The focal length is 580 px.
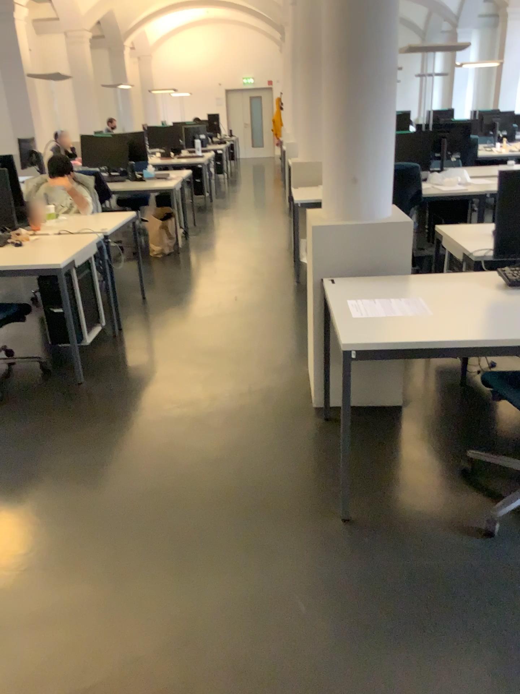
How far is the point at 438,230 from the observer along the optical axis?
3420 mm

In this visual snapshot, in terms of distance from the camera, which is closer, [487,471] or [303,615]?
[303,615]

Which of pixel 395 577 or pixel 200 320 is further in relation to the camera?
pixel 200 320

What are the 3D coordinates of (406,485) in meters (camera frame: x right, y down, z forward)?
(0.61, 0.60, 2.38)

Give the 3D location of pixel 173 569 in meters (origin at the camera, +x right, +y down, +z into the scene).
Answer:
(-0.30, 0.80, 2.00)

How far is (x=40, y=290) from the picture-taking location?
11.1 ft

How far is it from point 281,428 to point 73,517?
1.07 meters

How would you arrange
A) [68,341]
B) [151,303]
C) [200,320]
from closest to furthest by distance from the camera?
[68,341], [200,320], [151,303]

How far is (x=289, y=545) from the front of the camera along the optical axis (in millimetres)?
2090

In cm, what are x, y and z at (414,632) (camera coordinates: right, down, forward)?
(46, 87, 172)

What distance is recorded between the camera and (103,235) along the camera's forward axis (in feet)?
12.6

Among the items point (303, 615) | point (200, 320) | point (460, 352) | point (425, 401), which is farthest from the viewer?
point (200, 320)

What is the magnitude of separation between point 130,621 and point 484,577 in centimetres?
116

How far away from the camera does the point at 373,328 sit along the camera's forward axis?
6.84 feet

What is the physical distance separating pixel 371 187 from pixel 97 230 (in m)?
1.98

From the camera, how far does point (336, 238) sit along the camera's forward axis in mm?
2707

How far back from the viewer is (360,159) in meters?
2.61

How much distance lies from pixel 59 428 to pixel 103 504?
752 mm

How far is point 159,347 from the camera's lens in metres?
3.94

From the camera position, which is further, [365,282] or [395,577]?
[365,282]

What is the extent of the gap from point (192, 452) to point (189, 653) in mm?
1090

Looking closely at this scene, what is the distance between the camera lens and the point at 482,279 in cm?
251

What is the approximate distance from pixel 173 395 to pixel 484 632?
200 centimetres
